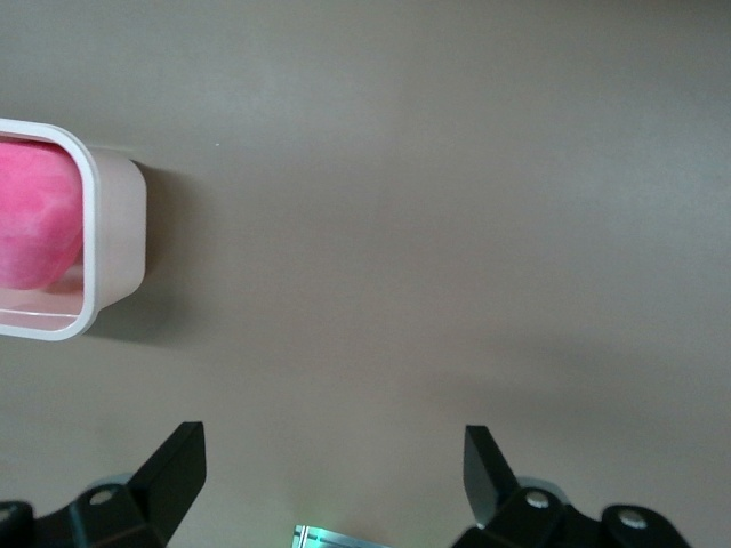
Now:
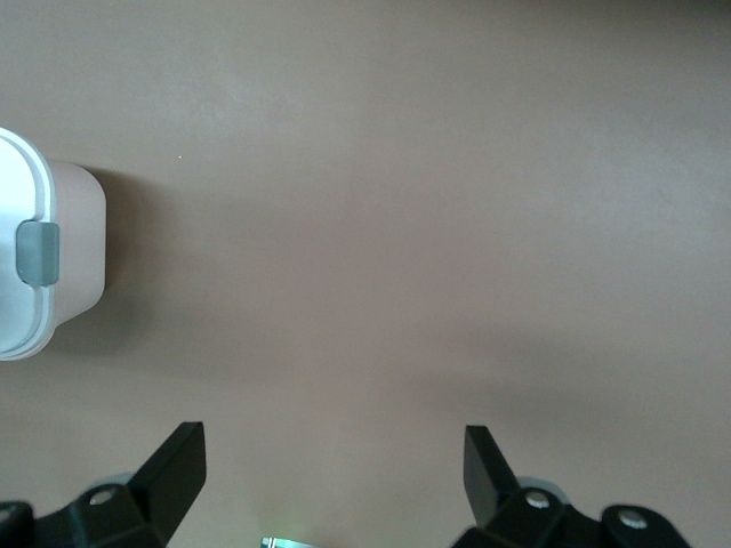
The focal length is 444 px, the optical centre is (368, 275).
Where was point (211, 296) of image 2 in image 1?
[247, 283]
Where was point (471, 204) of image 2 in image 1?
[512, 190]
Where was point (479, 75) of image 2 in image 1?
[522, 54]
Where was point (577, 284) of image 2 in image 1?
[626, 274]
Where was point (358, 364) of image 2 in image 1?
[393, 354]
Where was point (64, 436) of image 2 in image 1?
[108, 418]
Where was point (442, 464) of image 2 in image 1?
hidden
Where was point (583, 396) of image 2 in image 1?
[630, 393]
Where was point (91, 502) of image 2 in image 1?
on the gripper
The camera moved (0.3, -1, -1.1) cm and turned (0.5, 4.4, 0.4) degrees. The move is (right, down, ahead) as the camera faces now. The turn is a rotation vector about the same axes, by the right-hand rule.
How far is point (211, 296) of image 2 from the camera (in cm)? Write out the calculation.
Match in image 1: (247, 283)
Lens distortion: small
Without the rotation = (247, 283) rotated by (-0.5, -4.4, -0.4) degrees = (210, 288)
Disparity in y = 288 − 296 = -8 px, too small to triangulate
Estimated depth ≈ 60.4 cm
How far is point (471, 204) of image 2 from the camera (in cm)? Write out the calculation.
Match in image 1: (512, 190)
Lens distortion: small
Without the rotation = (512, 190) rotated by (-0.5, -4.4, -0.4) degrees = (474, 195)
Disparity in y = 195 − 204 = -9 px, too small to triangulate
Estimated depth ≈ 57.3 cm
